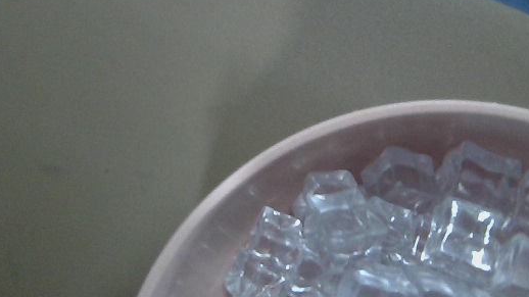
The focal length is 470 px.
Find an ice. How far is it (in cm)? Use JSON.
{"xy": [400, 177], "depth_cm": 19.1}
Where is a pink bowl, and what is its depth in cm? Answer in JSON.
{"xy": [182, 289], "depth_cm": 16.7}
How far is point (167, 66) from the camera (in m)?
0.243
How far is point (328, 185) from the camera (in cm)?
19.3
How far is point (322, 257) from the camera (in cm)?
18.2
